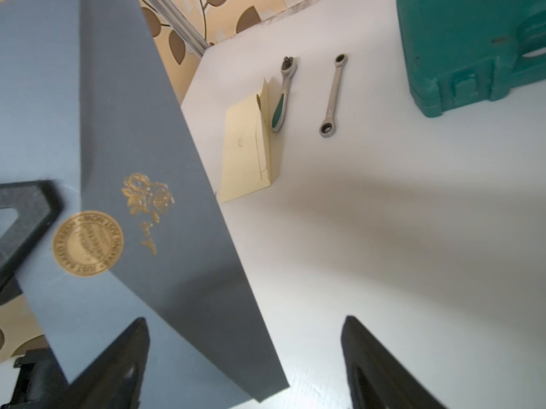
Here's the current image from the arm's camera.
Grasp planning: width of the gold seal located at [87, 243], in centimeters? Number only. 3.0
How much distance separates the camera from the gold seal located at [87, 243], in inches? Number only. 4.2
